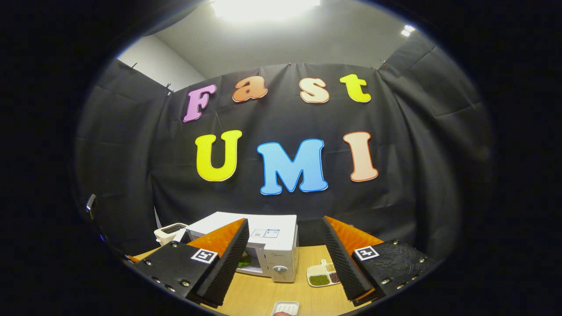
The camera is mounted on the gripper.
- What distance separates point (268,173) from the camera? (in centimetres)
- roughly 71.1 cm
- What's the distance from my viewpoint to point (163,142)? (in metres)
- roughly 0.765 m
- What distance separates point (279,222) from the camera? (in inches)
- roughly 19.9 in
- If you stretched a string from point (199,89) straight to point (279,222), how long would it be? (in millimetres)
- roughly 1131 mm
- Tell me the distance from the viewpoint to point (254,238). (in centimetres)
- roughly 36.5 cm
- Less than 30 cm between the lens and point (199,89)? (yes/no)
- no
